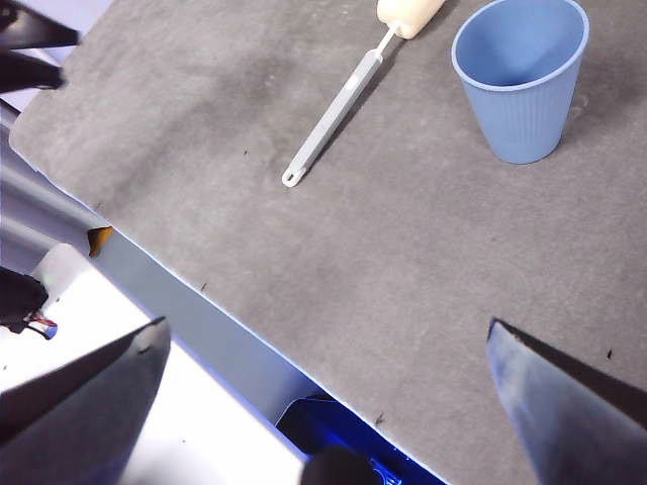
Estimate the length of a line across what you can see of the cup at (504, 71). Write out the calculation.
Physical span ≈ 8.4 cm
Edge pixels: (451, 58), (574, 89)
Apparent span = √((574 - 451)² + (89 - 58)²) = 127 px
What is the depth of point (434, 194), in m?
0.40
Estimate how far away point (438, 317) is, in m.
0.35
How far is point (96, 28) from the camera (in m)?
0.76
